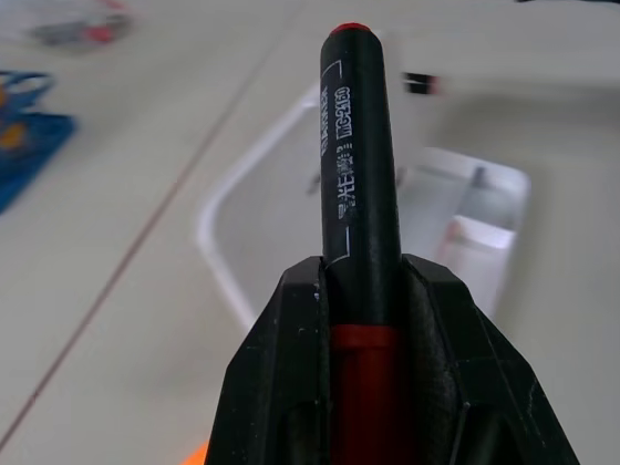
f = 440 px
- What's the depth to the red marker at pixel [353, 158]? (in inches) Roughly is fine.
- Approximately 4 inches
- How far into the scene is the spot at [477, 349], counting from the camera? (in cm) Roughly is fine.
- Approximately 6 centimetres
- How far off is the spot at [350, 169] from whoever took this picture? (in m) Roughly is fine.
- Approximately 0.10 metres
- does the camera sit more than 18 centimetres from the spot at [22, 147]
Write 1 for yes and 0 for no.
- 1
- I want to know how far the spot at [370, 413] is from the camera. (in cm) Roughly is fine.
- Approximately 8 centimetres
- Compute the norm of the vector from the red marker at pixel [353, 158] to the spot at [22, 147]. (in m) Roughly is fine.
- Approximately 0.34 metres
